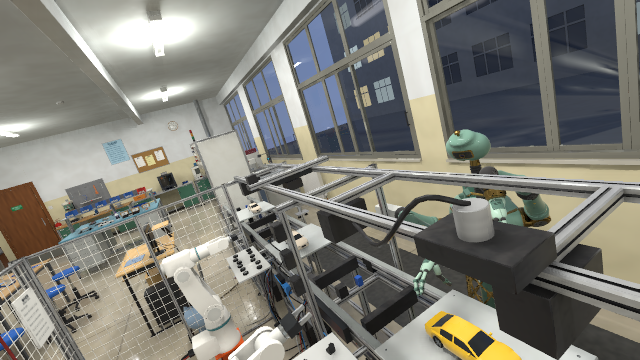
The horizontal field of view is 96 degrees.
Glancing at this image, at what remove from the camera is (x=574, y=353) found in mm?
775

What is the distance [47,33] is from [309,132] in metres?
3.214

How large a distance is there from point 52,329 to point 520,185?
2.536 m

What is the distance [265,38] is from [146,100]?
4.183 metres

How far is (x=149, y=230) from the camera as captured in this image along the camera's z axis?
3.001 meters

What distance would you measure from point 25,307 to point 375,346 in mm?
1943

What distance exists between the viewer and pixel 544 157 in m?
1.902

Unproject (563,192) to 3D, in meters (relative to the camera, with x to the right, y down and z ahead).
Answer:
(0.506, 0.026, 0.598)

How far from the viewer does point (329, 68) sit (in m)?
3.668

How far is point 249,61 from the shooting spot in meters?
5.634

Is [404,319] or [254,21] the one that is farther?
[254,21]

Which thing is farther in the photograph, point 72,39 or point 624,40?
point 72,39

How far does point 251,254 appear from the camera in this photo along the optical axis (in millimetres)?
2100

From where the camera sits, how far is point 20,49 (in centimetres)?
298.1

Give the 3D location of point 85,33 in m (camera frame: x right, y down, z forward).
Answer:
(-2.496, -1.559, 3.058)

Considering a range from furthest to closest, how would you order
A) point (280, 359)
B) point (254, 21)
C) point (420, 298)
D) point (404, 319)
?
1. point (254, 21)
2. point (404, 319)
3. point (420, 298)
4. point (280, 359)

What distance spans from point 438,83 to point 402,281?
176.3cm

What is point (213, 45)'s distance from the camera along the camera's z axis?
15.174 ft

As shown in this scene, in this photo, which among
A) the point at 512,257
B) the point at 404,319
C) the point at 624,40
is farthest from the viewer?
the point at 404,319

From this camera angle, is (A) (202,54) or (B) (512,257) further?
(A) (202,54)

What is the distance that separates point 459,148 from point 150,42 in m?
4.189

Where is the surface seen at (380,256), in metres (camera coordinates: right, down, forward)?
(0.661, 0.836, 3.141)

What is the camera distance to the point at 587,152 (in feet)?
5.566
